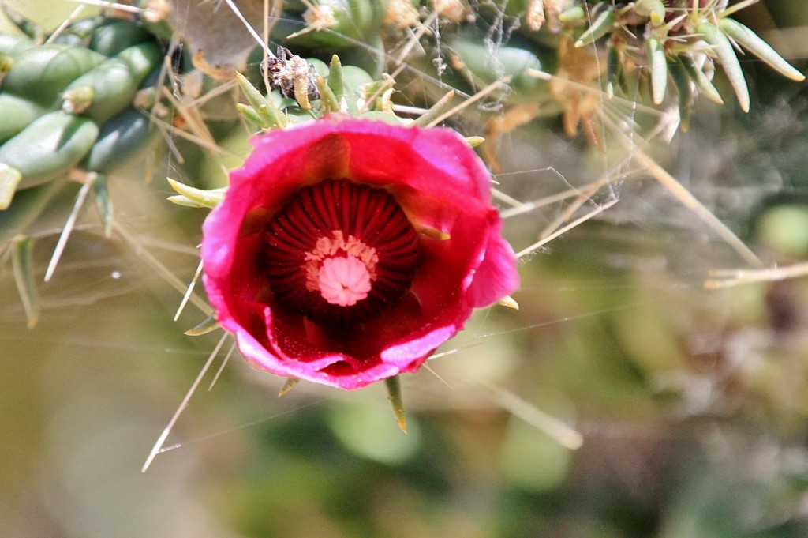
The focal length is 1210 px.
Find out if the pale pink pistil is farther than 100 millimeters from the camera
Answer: Yep
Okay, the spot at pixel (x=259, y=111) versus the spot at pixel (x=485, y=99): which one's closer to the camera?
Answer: The spot at pixel (x=259, y=111)
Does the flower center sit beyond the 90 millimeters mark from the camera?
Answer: Yep
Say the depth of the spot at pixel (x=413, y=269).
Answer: 184 millimeters
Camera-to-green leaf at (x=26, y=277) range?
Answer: 198 millimeters
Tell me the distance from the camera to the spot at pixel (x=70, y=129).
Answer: 181 millimeters
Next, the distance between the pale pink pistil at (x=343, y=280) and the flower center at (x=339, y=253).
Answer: 8 millimeters
